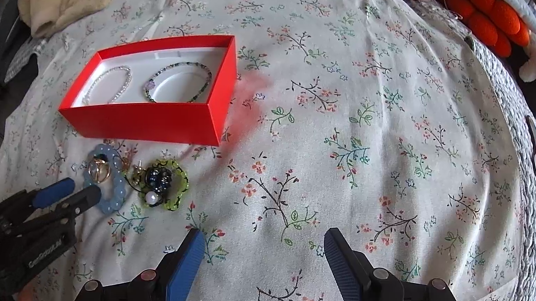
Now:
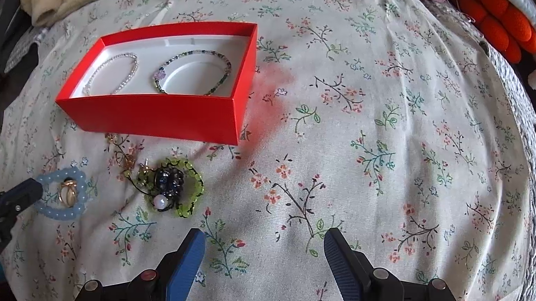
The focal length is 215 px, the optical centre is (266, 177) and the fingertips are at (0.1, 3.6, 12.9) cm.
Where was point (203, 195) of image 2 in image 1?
[188, 190]
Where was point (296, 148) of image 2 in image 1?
[270, 147]
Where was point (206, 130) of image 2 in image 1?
[190, 133]
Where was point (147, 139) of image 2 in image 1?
[140, 143]
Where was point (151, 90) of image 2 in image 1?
[142, 99]
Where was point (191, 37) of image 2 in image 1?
[177, 50]
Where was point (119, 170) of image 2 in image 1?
[116, 171]
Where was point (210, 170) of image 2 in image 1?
[195, 168]
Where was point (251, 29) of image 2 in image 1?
[229, 41]
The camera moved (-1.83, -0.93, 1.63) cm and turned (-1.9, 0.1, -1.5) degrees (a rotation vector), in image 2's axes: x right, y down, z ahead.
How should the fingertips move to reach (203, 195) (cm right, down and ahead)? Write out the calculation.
Same point in image 1: (188, 190)
Lens distortion: small
Without the rotation = (188, 190) rotated by (1.9, -0.1, 1.5) degrees = (187, 181)
Parallax in x = 187 − 203 = -16 px
Pixels from centre = 187 − 266 = -79 px
Depth = (focal length × move right − pixels from centre × move ahead) / parallax = (215 × (-1.83) − (-79) × 1.63) / (-16) = (-393.45 − (-128.77)) / (-16) = -264.68 / (-16) = 16.5 cm
Right of the camera ≈ -5.0 cm
Down from the camera ≈ 1.4 cm
Offset = (right, down, depth) − fingertips = (-5.0, 1.4, 16.5) − (0.1, 3.6, 12.9) = (-5.1, -2.2, 3.6) cm
If I closed now, would that point be between the fingertips? no
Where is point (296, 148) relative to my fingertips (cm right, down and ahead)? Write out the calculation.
Same point in image 1: (270, 147)
Lens distortion: small
Without the rotation = (270, 147) rotated by (1.9, -0.1, 1.5) degrees = (271, 140)
Parallax in x = 271 − 296 = -25 px
Pixels from centre = 271 − 266 = 5 px
Depth = (focal length × move right − pixels from centre × move ahead) / parallax = (215 × (-1.83) − 5 × 1.63) / (-25) = (-393.45 − 8.15) / (-25) = -401.6 / (-25) = 16.1 cm
Right of the camera = (x − centre x) × depth / focal length = (296 − 266) × 16.1 / 215 = 2.2 cm
Down from the camera = (y − centre y) × depth / focal length = (148 − 177) × 16.1 / 215 = -2.2 cm
Offset = (right, down, depth) − fingertips = (2.2, -2.2, 16.1) − (0.1, 3.6, 12.9) = (2.1, -5.8, 3.2) cm
If I closed now, would that point be between the fingertips? no
